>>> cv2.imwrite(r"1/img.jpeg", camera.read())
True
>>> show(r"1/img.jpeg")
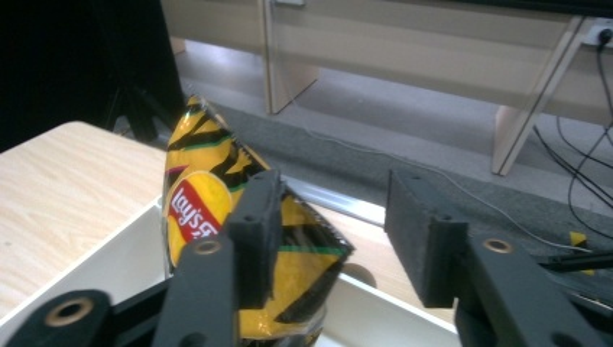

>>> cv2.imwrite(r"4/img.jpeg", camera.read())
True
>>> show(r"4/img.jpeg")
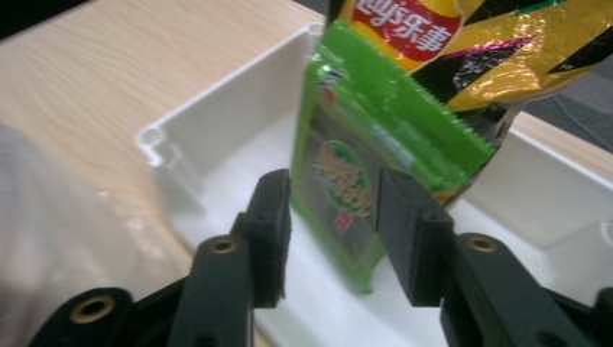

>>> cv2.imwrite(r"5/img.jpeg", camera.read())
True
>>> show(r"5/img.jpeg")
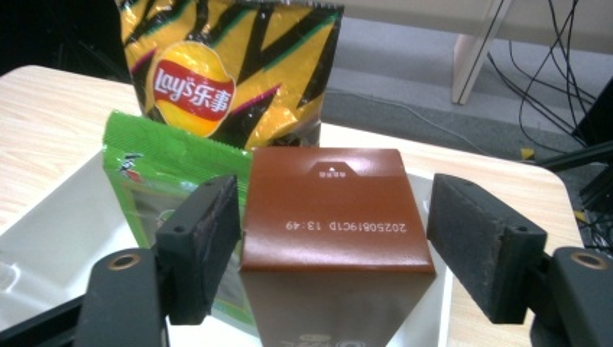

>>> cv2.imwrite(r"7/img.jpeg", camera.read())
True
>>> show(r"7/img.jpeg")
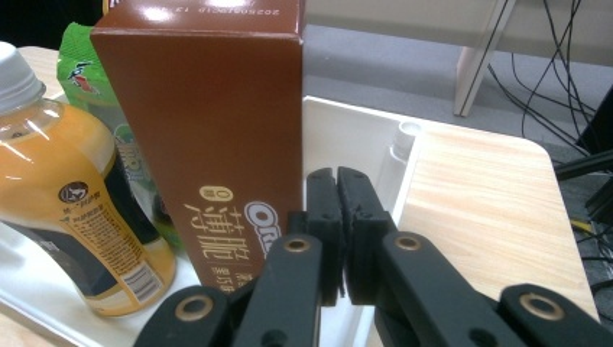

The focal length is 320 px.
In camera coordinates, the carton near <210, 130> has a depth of nine centimetres.
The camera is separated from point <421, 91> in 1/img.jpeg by two hundred six centimetres.
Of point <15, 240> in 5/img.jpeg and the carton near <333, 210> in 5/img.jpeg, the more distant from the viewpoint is point <15, 240> in 5/img.jpeg.
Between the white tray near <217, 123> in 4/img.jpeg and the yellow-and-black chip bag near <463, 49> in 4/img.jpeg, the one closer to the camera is the yellow-and-black chip bag.
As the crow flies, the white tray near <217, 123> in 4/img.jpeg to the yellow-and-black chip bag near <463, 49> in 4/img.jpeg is nineteen centimetres.
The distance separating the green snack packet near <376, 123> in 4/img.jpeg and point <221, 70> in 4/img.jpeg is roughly twenty-eight centimetres.
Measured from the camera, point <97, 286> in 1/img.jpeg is twenty-five centimetres away.
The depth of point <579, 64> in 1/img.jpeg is one hundred five centimetres.
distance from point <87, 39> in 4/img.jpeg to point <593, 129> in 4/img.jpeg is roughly one hundred fifty-five centimetres
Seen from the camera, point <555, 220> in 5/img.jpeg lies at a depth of thirty-one centimetres.
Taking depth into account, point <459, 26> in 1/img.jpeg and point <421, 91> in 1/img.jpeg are ninety-one centimetres apart.
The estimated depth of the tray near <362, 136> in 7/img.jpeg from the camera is twenty-six centimetres.
